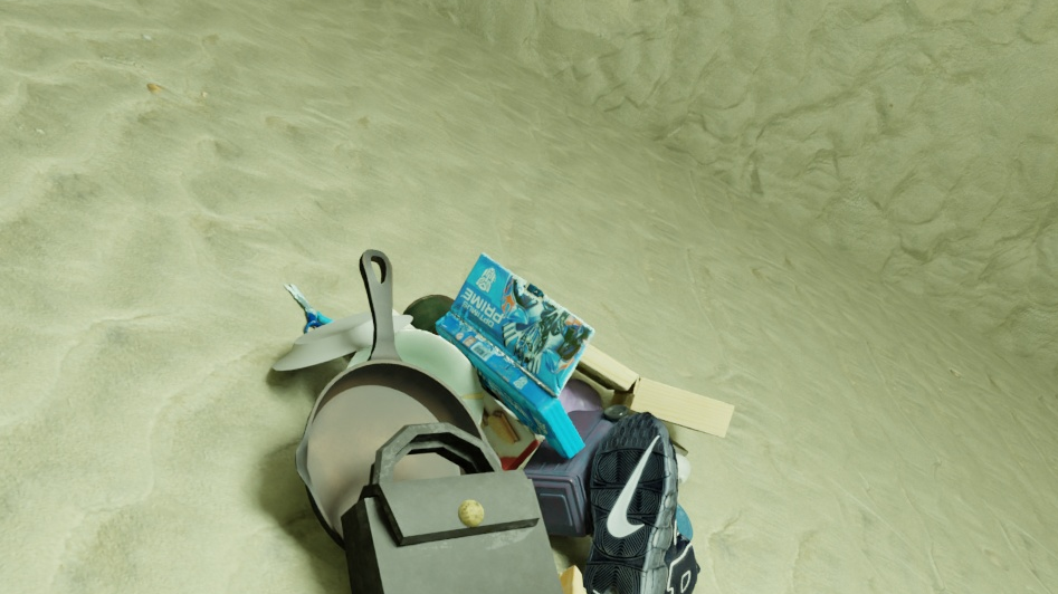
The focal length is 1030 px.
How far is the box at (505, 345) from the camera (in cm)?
119.3
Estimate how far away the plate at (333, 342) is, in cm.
119.5
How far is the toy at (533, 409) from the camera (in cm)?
137.4
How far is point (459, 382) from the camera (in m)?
1.24
